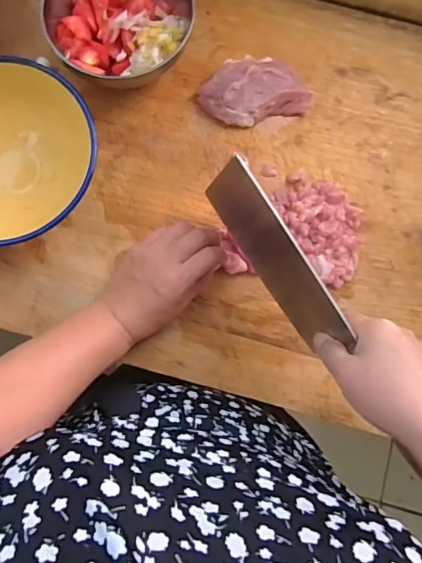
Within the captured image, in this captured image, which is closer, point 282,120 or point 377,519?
point 377,519

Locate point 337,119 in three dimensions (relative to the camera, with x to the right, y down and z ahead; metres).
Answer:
(0.135, -0.179, 0.523)

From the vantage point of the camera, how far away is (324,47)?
52.9 centimetres

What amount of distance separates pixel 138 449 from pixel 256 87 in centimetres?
37.1

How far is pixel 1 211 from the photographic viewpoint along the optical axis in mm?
452

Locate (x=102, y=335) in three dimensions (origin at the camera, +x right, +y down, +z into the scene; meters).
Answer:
(-0.099, 0.045, 0.431)

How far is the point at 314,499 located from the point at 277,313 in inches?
9.03

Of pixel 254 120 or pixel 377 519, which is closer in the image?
pixel 377 519

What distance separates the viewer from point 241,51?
518mm

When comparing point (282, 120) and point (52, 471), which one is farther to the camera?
point (282, 120)

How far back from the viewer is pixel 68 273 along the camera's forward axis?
0.483 m

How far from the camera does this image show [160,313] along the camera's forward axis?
44.3cm

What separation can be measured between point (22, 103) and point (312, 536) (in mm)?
430

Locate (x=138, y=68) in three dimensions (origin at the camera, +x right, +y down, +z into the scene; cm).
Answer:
(-7.5, -21.7, 46.4)

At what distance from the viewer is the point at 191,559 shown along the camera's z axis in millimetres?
231

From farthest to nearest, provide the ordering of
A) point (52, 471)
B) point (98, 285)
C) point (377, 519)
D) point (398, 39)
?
point (398, 39) > point (98, 285) > point (377, 519) > point (52, 471)

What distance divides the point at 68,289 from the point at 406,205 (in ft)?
1.196

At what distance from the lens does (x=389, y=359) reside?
1.168ft

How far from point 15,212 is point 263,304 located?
0.869 ft

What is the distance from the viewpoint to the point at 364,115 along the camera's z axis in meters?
0.529

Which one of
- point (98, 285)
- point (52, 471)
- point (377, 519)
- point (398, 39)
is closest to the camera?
point (52, 471)

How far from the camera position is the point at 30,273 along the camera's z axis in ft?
1.574

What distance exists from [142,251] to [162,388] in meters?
0.126
